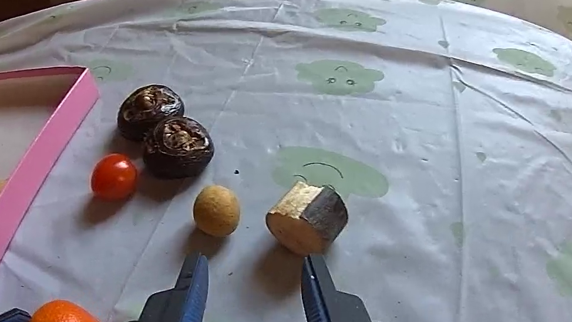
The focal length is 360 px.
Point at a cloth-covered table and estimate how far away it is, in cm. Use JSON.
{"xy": [432, 121], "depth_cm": 22.7}
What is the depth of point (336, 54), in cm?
28.7
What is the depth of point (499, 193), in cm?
18.3
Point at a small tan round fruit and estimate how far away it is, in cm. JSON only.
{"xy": [216, 210], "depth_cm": 18.3}
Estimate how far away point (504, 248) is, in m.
0.161
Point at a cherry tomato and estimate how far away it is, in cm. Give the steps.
Pixel: (114, 175)
Opposite edges: (111, 202), (117, 153)
Apparent size = √((117 - 111)² + (202 - 153)²) = 49 px
True size ≈ 3.0 cm
Depth = focal length × true size / apparent size = 360 × 3.0 / 49 = 22.0 cm
